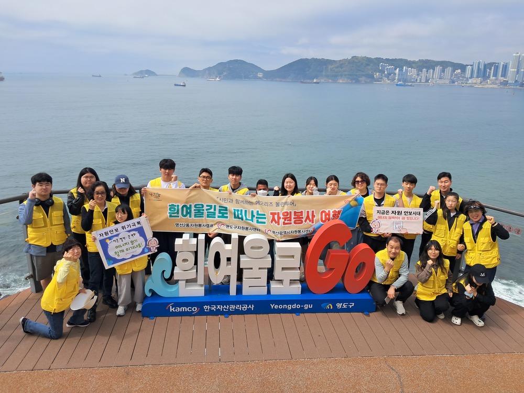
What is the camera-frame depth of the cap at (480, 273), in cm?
495.0
